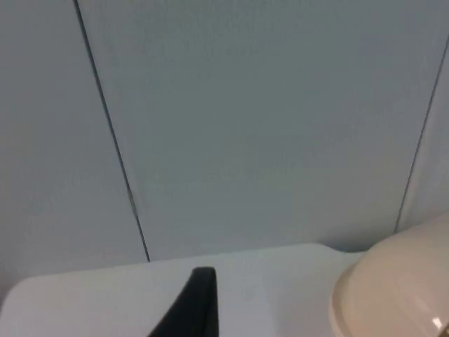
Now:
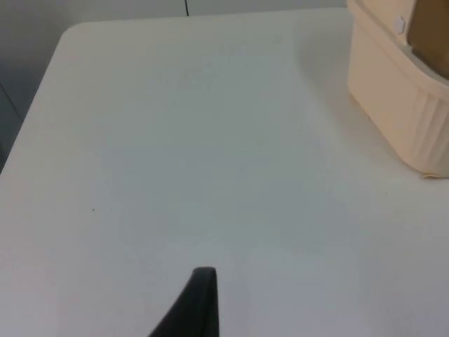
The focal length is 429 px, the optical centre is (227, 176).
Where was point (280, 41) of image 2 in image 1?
[252, 298]
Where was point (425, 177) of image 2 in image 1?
out of view
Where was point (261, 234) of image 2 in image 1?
out of view
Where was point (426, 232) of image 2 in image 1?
out of view
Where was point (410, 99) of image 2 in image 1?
out of view
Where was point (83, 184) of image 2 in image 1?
out of view
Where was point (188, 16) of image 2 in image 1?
[149, 262]
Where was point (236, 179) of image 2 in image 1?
out of view
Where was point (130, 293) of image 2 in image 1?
out of view
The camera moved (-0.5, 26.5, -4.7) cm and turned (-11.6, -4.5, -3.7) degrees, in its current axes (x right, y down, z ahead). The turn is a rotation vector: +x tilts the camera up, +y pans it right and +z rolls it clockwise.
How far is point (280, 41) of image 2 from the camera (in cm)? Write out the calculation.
In image 1: (252, 298)
Lens distortion: small
Without the rotation = (252, 298) rotated by (11.6, 4.5, 3.7) degrees = (280, 211)
Shift in y = 211 - 41 = 170 px
Pixels from centre = 211 - 176 = 35 px
Depth = (focal length × move down - pixels from centre × move ahead) / shift = (429 × 26.5 - 35 × (-4.7)) / 170 = (11368.5 - (-164.5)) / 170 = 11533 / 170 = 67.8 cm
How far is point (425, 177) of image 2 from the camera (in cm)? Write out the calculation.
In image 1: out of view, so can't triangulate
Depth ≈ 48.9 cm
